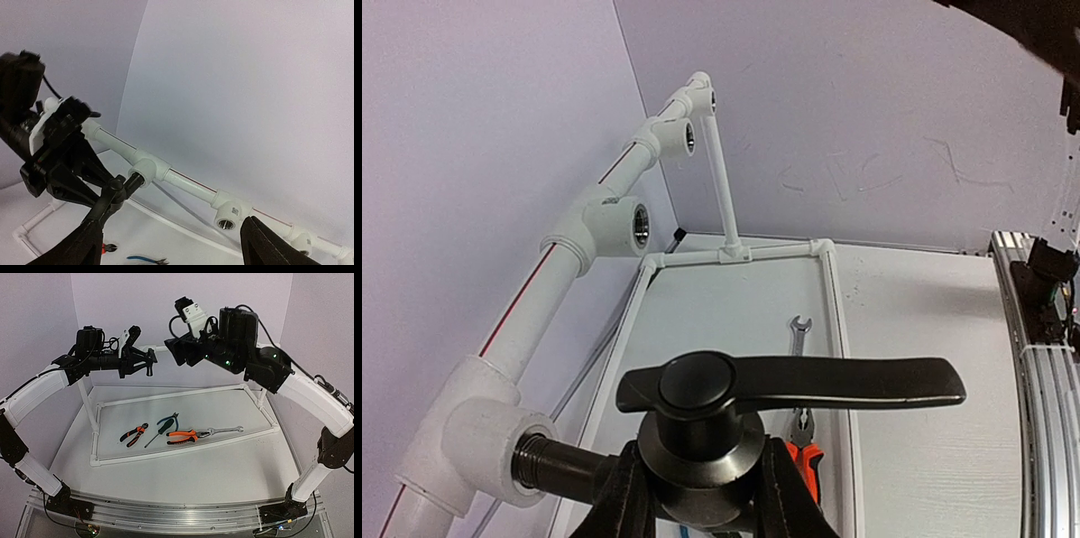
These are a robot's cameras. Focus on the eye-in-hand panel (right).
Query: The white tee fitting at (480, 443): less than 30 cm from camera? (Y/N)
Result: Y
